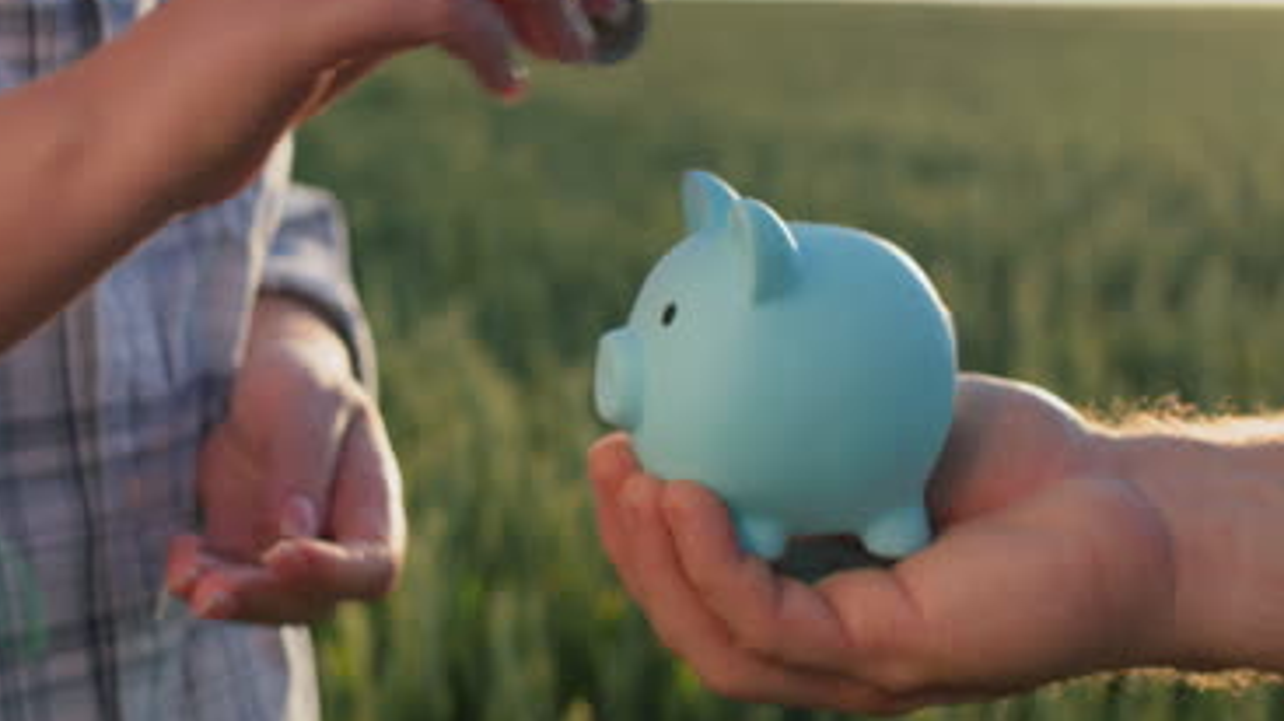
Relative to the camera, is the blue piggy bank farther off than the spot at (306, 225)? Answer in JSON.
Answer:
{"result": false}
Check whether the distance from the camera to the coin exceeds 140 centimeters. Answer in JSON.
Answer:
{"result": false}
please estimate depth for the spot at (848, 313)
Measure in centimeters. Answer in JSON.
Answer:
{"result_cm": 67.6}
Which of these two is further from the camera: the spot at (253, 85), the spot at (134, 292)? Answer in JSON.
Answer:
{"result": "spot at (134, 292)"}
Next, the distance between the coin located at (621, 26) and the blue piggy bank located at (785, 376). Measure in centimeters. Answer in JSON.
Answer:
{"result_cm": 10.0}
